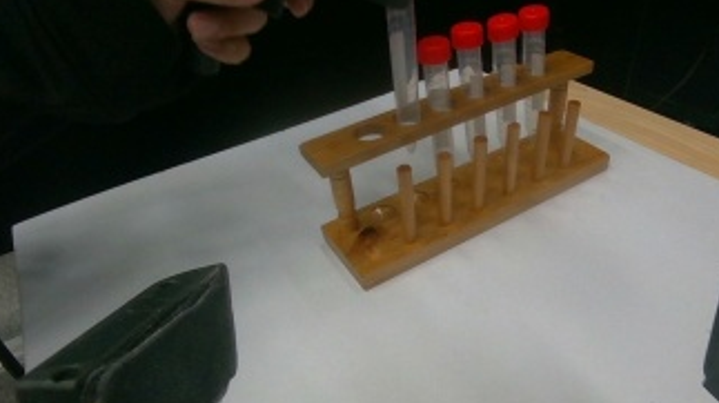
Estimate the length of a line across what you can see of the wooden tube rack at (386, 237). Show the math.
Actual size: about 19.2 cm
Edge pixels: (339, 214), (575, 125)
Size in pixels = sqrt((575 - 339)^2 + (214 - 125)^2) = 252 px
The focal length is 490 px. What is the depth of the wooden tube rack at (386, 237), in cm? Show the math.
Depth = focal length * actual size / size in pixels = 490 * 19.2 / 252 = 37.3 cm
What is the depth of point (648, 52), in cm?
139.0
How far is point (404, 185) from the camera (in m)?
0.31
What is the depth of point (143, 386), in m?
0.06
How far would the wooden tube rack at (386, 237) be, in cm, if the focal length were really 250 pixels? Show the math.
Depth = focal length * actual size / size in pixels = 250 * 19.2 / 252 = 19.0 cm
